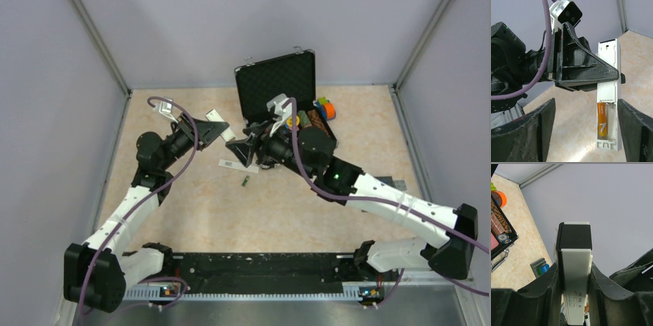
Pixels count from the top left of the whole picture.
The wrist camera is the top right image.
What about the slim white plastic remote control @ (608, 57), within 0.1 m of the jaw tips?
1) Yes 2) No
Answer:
1)
